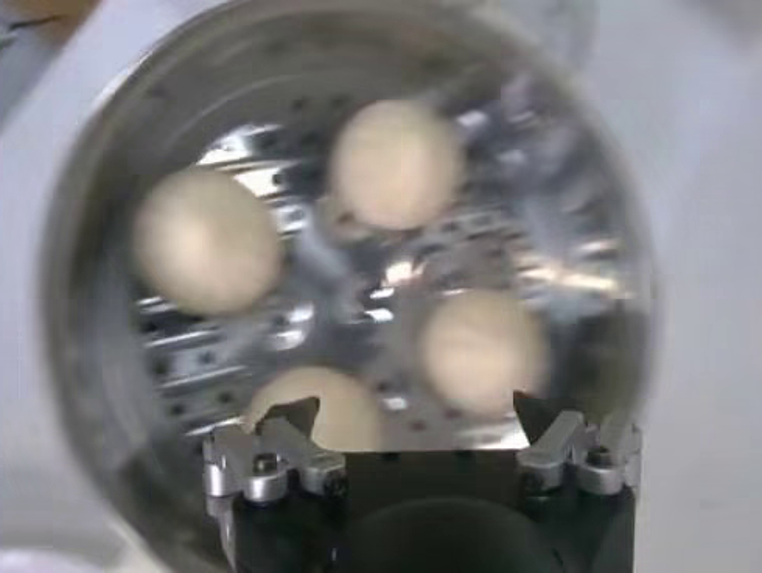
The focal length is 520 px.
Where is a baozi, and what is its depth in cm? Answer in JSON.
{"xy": [397, 162], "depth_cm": 28.4}
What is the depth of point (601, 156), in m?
0.287
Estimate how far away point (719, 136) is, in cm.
48.6
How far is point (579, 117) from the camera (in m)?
0.291
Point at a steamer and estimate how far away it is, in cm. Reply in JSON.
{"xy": [75, 234], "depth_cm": 21.4}
